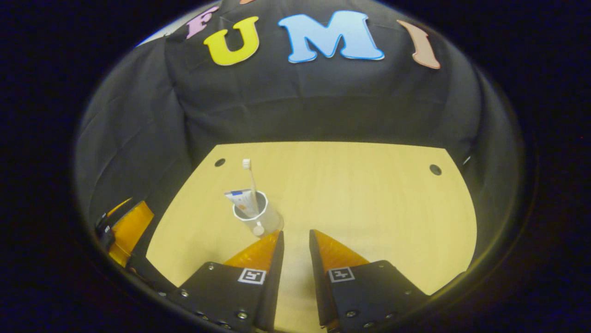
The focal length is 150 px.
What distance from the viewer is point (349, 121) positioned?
57.8cm

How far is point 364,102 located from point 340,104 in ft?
0.32

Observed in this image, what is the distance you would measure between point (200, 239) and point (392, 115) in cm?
86.3

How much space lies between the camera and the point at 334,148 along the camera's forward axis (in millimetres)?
549

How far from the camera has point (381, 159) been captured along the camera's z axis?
1.509ft

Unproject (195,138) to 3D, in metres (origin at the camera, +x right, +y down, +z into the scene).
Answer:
(-0.794, -0.283, 0.945)

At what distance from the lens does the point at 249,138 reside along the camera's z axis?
824 mm

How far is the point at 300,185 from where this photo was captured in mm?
439

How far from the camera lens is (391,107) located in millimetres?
463

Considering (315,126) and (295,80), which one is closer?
(295,80)

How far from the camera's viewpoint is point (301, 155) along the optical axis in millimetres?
547

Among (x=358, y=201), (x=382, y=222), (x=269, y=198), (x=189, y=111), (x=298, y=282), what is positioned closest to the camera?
(x=298, y=282)

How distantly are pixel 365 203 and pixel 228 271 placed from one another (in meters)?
0.37

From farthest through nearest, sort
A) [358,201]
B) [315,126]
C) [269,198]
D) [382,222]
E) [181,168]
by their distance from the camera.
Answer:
1. [181,168]
2. [315,126]
3. [269,198]
4. [358,201]
5. [382,222]

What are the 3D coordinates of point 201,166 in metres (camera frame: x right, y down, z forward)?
(-0.464, -0.020, 0.614)

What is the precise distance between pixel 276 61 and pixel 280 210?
0.64m

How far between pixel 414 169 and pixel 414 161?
51mm

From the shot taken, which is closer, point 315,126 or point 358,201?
point 358,201

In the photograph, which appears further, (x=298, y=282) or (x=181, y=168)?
(x=181, y=168)

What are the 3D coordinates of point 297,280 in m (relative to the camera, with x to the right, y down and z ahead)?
(0.002, 0.269, 0.233)

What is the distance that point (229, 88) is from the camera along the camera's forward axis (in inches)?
23.32

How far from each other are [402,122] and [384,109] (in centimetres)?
11.0

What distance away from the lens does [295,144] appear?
60.9 centimetres
